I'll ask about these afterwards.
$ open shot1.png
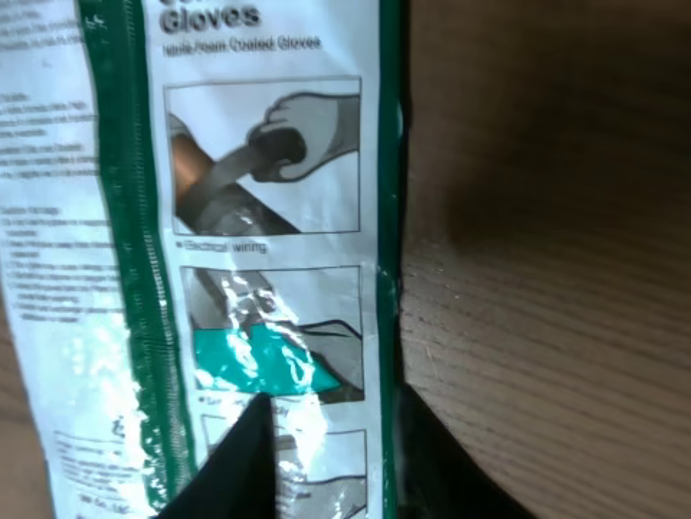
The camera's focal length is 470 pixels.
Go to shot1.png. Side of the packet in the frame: left.
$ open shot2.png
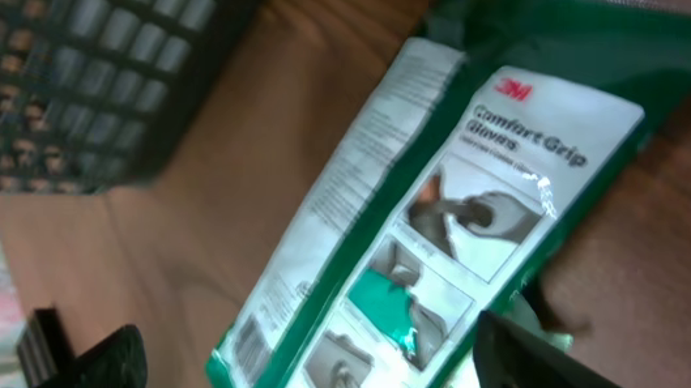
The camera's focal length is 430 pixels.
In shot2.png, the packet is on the right.
